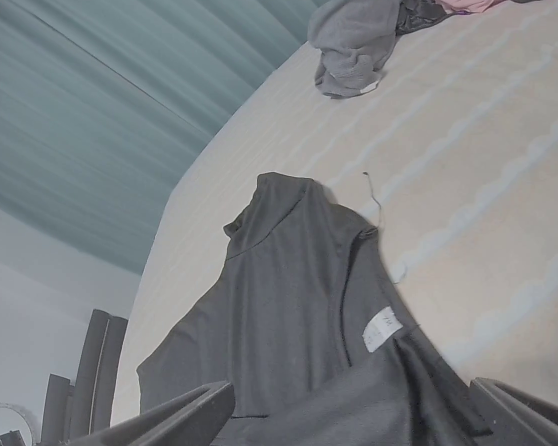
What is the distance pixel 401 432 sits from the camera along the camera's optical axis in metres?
0.112

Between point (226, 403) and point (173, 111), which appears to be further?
point (173, 111)

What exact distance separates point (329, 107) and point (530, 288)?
41.4 cm

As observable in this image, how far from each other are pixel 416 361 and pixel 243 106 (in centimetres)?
128.5

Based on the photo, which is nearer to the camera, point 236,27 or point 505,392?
point 505,392

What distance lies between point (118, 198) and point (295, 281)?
84.28 inches

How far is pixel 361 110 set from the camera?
1.149 ft

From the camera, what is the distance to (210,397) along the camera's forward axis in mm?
77

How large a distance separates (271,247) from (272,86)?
0.814m

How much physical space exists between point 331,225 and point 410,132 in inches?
5.28

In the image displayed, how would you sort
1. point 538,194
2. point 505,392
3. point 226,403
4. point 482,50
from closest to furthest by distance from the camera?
1. point 505,392
2. point 226,403
3. point 538,194
4. point 482,50

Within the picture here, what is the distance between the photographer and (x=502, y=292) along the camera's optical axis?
0.114 meters

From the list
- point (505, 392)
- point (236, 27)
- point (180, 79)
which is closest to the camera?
point (505, 392)

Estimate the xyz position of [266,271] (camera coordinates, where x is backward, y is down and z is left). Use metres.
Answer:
(-0.313, 0.058, 0.016)

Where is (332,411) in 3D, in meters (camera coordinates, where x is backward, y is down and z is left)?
(-0.157, 0.137, -0.033)

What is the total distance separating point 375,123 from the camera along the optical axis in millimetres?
307

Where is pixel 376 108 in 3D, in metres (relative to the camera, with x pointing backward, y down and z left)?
(-0.323, -0.159, -0.124)

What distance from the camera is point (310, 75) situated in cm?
64.8

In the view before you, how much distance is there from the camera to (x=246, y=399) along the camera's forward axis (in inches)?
9.31

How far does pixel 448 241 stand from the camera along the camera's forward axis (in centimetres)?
16.1

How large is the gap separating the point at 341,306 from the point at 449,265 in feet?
0.311

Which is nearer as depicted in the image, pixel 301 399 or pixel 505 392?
pixel 505 392

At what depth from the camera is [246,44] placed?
1.349 metres
